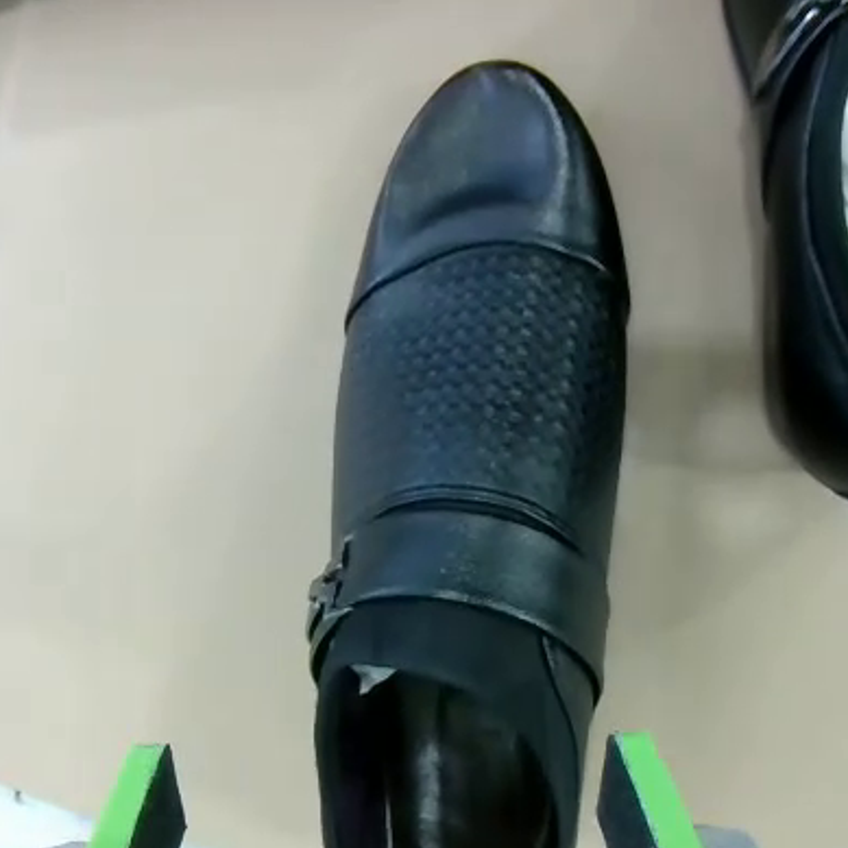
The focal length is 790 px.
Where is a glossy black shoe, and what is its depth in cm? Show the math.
Position in the image: (476, 428)
Edges: (332, 525), (608, 547)
Size in pixels = √((608 - 332)² + (547 - 525)²) = 277 px
Physical size ≈ 7.2 cm
Depth = focal length × physical size / size in pixels = 790 × 7.2 / 277 = 20.5 cm
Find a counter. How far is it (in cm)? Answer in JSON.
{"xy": [7, 428], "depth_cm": 31.0}
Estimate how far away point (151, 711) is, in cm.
31.1
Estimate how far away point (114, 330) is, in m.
0.29
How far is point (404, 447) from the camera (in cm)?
19.8
